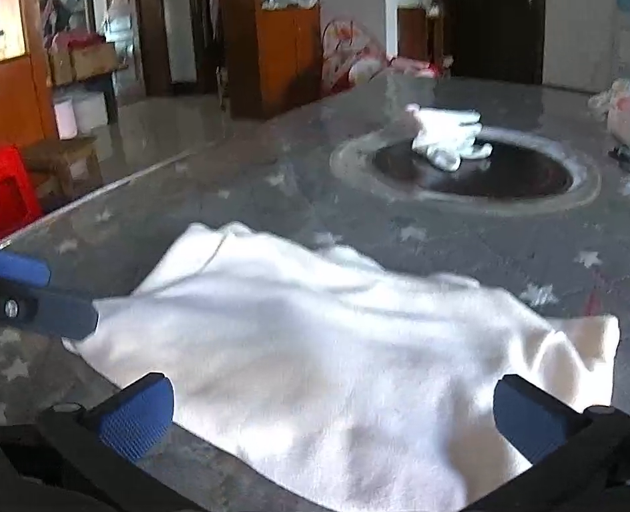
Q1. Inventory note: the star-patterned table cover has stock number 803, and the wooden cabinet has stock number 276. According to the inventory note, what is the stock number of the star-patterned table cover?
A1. The stock number of the star-patterned table cover is 803.

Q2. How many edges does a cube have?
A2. Twelve edges

Q3. Estimate the depth separation of the surface at x=111, y=177 relative to the surface at x=97, y=173.
A3. The gap is 0.72 m.

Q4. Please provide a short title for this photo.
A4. Gripper Above a White Cloth on a Table

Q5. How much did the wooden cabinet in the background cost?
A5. The price of the cabinet cannot be determined from the photo.

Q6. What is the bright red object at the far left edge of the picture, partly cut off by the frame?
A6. Possibly a red plastic stool or chair

Q7. Is the garment at x=347, y=364 more distant from the camera than 0.09 m?
A7. Yes.

